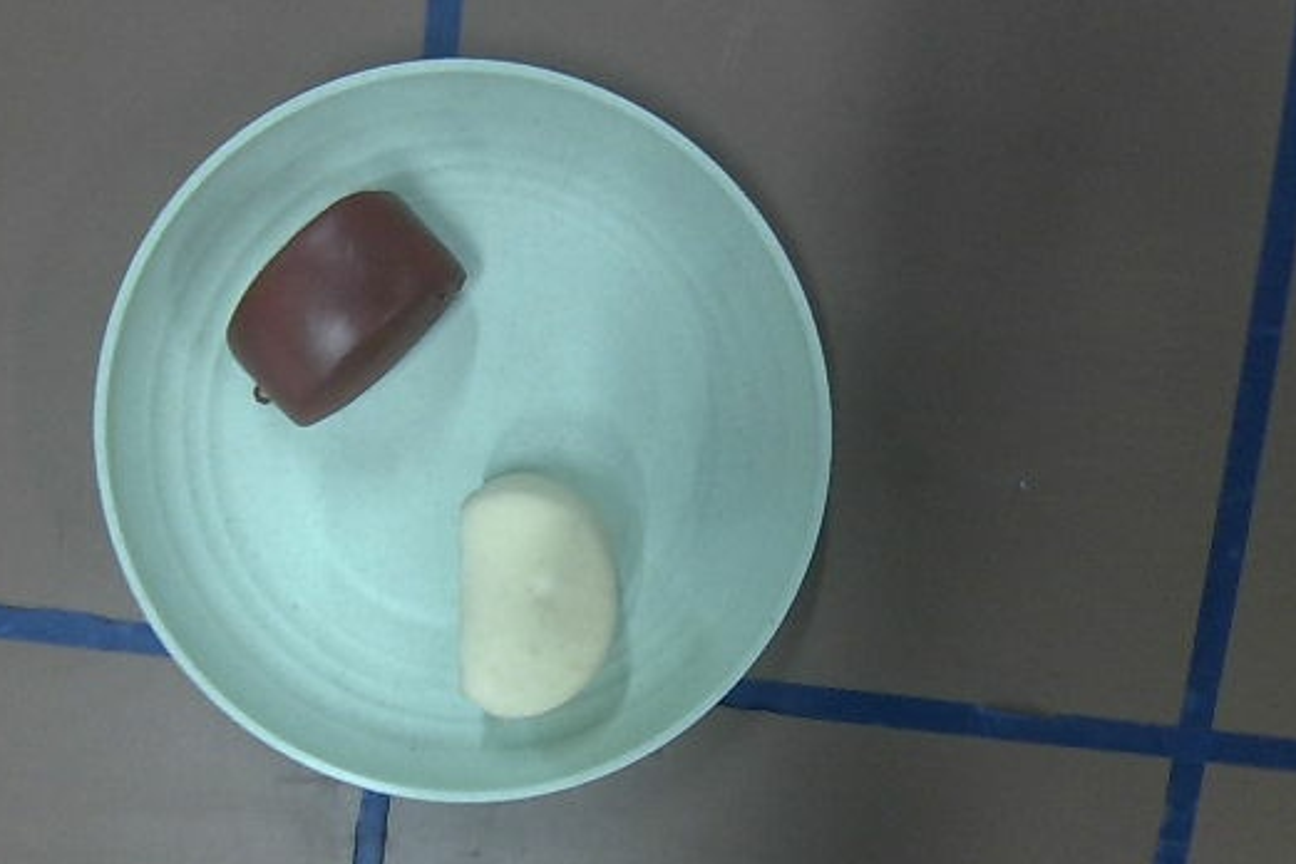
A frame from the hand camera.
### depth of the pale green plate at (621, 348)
12.9 in

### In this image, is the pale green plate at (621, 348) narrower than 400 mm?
yes

